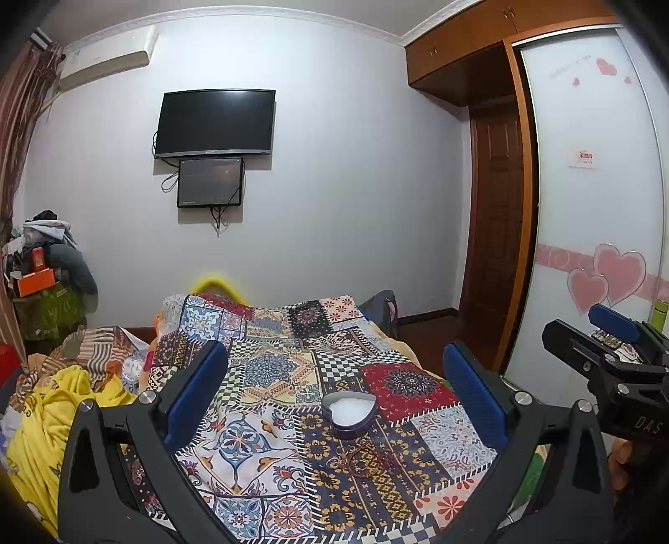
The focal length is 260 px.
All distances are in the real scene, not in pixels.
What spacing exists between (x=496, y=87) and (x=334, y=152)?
142.2 centimetres

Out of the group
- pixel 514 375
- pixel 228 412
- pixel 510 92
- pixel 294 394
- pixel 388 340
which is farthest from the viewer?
pixel 510 92

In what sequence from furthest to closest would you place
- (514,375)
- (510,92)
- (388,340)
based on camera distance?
(510,92) → (514,375) → (388,340)

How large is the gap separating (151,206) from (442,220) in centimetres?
219.1

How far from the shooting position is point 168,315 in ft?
2.317

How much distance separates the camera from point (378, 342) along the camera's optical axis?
2.594 feet

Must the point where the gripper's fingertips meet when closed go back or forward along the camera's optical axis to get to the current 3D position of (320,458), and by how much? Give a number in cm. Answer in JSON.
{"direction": "forward", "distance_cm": 18.1}

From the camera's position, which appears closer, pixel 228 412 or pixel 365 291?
pixel 228 412

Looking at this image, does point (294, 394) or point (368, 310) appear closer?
point (294, 394)

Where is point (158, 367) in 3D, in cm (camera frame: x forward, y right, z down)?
(54.7, -48.8, 26.9)

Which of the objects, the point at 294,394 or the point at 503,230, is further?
the point at 503,230

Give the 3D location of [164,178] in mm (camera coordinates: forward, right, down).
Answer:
(1233, -1031, -554)

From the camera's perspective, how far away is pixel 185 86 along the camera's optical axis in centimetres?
111.6

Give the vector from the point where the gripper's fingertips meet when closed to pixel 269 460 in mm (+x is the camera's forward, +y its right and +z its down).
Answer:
(143, -91, 228)

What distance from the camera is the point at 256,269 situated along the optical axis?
1579 millimetres

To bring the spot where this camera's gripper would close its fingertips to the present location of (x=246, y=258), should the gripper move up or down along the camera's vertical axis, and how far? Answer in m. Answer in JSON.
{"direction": "up", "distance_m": 0.104}

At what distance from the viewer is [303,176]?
155.5cm

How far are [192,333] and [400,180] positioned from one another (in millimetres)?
1701

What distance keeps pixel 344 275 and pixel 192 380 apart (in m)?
1.740

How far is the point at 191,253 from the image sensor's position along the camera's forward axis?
1402mm

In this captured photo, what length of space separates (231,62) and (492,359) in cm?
277.8

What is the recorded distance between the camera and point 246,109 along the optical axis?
125.8 cm

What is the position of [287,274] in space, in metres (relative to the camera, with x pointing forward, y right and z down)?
(1.664, -0.311, 0.032)

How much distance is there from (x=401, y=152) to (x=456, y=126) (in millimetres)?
767

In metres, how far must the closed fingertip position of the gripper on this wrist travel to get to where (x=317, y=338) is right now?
0.763

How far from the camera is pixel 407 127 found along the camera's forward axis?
1736 mm

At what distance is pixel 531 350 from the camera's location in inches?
38.53
